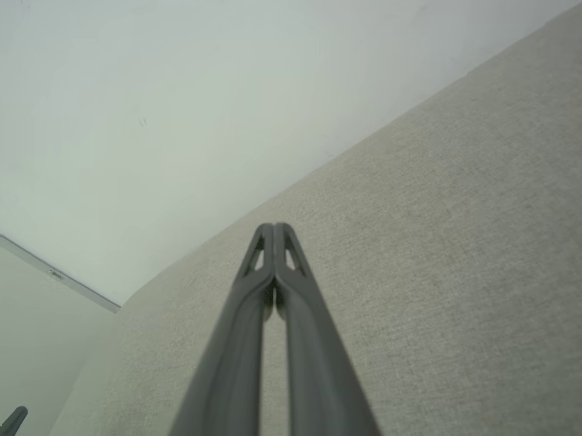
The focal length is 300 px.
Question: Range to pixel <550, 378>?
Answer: That's 149 millimetres.

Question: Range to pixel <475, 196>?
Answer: That's 241 millimetres.

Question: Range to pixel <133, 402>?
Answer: That's 361 millimetres.

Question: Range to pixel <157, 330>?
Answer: That's 454 millimetres.

